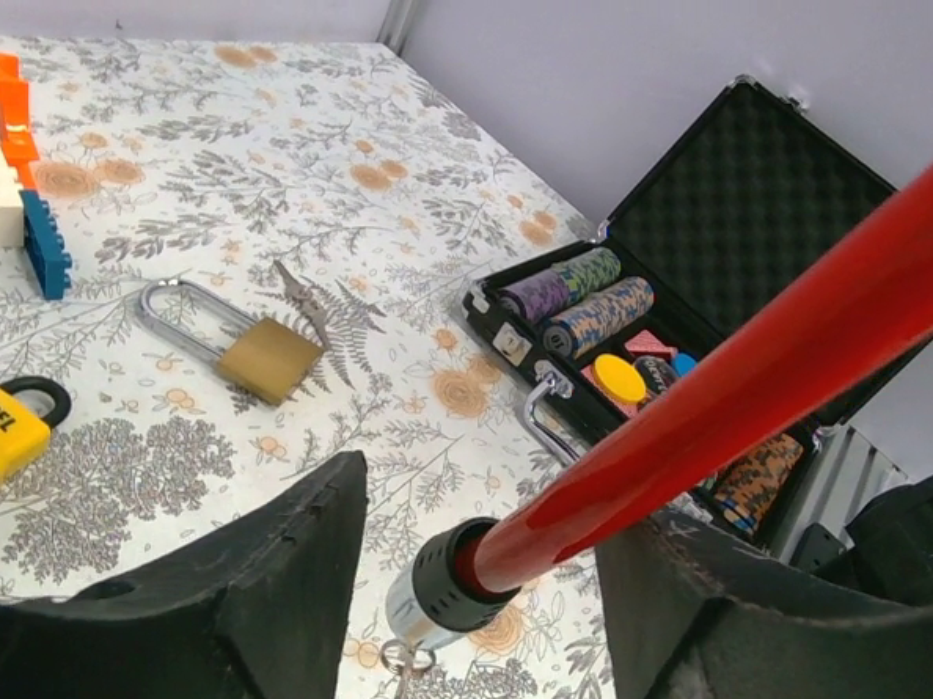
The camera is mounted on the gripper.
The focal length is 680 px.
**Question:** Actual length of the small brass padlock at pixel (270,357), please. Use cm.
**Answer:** ~11.9 cm.

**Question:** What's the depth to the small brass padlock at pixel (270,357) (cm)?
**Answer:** ~42.6 cm.

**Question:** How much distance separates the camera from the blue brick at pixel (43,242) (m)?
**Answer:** ~0.384 m.

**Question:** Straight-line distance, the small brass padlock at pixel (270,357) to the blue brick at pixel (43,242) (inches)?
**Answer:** ~5.6 in.

